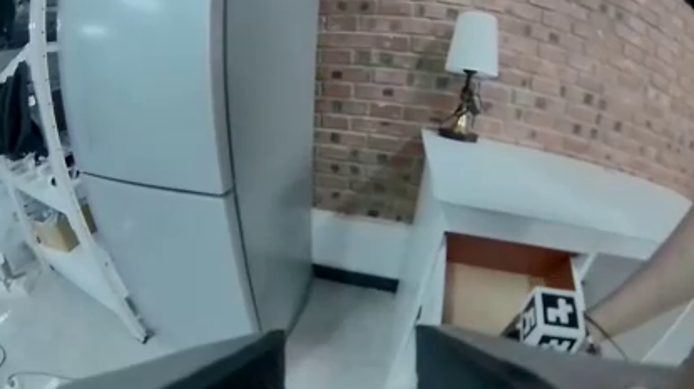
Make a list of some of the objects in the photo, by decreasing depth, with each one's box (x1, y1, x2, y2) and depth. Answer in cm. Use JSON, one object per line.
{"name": "table lamp", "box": [440, 12, 498, 142], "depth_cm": 57.4}
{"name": "black and white marker cube", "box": [518, 287, 585, 352], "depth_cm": 24.1}

